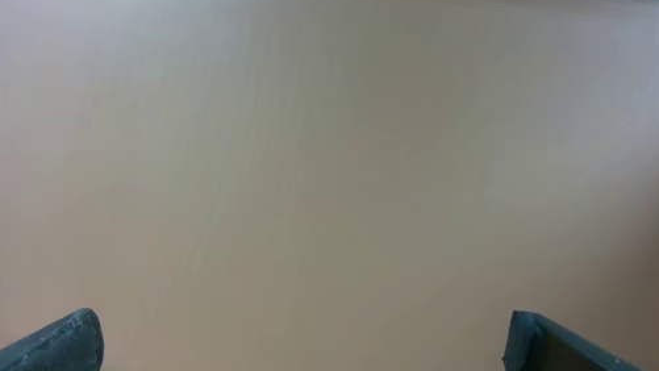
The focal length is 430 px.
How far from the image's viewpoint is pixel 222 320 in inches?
27.96

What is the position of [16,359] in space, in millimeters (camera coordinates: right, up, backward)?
(-51, -28, -67)

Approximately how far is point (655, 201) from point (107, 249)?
87.4cm

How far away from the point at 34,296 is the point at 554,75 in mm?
959

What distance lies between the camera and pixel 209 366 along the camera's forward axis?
71.0cm

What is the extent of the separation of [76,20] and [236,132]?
15.08 inches

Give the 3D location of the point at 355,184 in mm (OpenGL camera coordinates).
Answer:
(41, 1, -684)

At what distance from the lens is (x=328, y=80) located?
0.694 meters

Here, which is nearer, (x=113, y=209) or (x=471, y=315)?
(x=471, y=315)

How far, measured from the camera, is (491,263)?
25.71 inches

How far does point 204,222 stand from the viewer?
71.9 cm

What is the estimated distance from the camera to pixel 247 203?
709mm

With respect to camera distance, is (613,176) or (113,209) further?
(113,209)

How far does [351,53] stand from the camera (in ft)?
2.263

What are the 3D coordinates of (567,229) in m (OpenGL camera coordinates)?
(0.349, -0.064, -0.640)

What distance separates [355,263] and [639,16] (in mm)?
557

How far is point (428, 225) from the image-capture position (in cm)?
66.7

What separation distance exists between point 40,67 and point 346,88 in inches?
22.89

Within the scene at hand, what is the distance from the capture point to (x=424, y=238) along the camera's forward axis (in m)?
0.668

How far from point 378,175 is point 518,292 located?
27.1cm

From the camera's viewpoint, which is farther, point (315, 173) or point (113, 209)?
point (113, 209)
